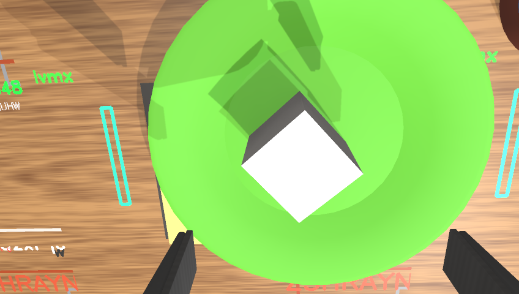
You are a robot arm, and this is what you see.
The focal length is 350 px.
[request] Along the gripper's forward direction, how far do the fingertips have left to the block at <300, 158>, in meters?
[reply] 0.042
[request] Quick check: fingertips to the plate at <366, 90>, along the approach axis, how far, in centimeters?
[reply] 8.5
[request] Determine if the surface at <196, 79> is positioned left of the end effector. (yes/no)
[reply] yes
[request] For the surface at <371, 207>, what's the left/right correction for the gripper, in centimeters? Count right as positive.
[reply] 4.3
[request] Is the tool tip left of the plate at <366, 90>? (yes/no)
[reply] yes
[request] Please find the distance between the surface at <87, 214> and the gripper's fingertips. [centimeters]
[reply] 17.0
